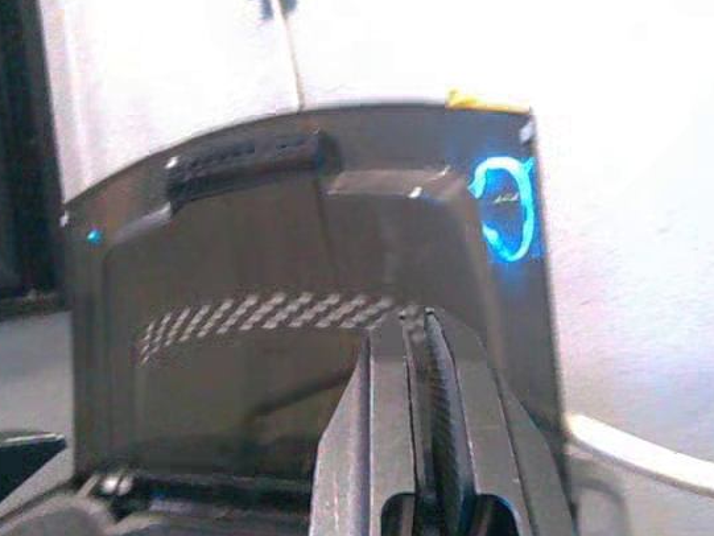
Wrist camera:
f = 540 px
Q1. Report the depth value at the point at [693, 95].
A: 45.9cm B: 64.8cm
A1. A: 45.9cm

Q2. For the log: distance between the lid at [306, 289] and the point at [537, 259]?
A: 11.6cm B: 17.6cm
A2. B: 17.6cm

Q3. How much extra depth does the point at [41, 134] have over the point at [440, 127]?
A: 6.6cm B: 29.0cm C: 60.8cm D: 13.8cm
A3. B: 29.0cm

Q4. The lid at [306, 289] — depth?
A: 81.7cm B: 42.0cm
A4. B: 42.0cm

Q5. distance from camera to the point at [537, 259]?
A: 17.4cm B: 8.9cm C: 34.2cm D: 67.1cm
A5. C: 34.2cm

Q6. Tell me the distance from the camera to the point at [181, 510].
A: 75.4cm B: 44.4cm
A6. B: 44.4cm

Q7. What's the camera's distance to the point at [152, 432]?
A: 22.8cm B: 48.5cm
A7. B: 48.5cm

